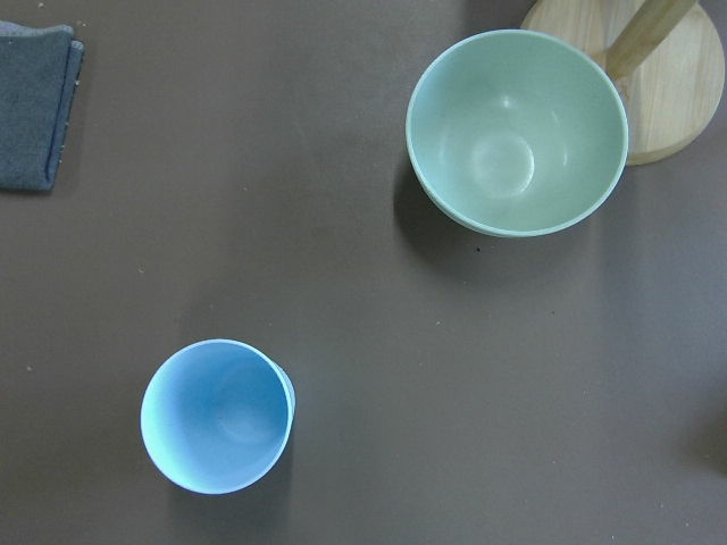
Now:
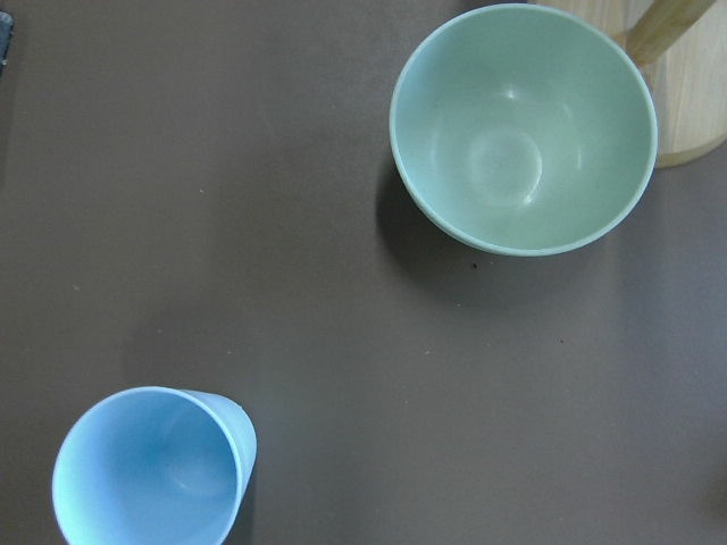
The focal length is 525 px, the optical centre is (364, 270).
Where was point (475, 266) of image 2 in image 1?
[478, 250]
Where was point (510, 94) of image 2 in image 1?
[506, 105]
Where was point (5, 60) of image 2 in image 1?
[77, 81]
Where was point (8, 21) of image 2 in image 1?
[80, 48]
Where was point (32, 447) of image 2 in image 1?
[106, 404]
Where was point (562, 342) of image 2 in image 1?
[554, 313]
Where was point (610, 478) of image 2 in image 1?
[596, 428]
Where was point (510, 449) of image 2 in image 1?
[510, 403]
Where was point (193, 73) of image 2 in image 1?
[237, 89]
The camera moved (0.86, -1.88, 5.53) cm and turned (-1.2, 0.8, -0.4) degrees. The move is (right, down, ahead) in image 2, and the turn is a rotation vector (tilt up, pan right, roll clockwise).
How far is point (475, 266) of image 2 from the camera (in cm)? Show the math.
Match in image 1: (478, 250)
Lens distortion: small
Corrected for the turn = (478, 250) rotated by (1.2, -0.8, 0.4) degrees = (471, 240)
Disparity in y = 240 - 266 = -26 px
Pixels from centre = 240 - 270 = -30 px
Depth = (focal length * move down - pixels from centre * move ahead) / disparity = (525 * (-1.88) - (-30) * 5.53) / (-26) = (-987 - (-165.9)) / (-26) = -821.1 / (-26) = 31.6 cm
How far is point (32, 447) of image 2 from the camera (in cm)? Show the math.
Match in image 1: (106, 404)
Lens distortion: small
Corrected for the turn = (106, 404) rotated by (1.2, -0.8, 0.4) degrees = (97, 391)
Disparity in x = 97 - 32 = 65 px
Pixels from centre = 97 - 364 = -267 px
Depth = (focal length * move right - pixels from centre * move ahead) / disparity = (525 * 0.86 - (-267) * 5.53) / 65 = (451.5 - (-1476.51)) / 65 = 1928.01 / 65 = 29.7 cm
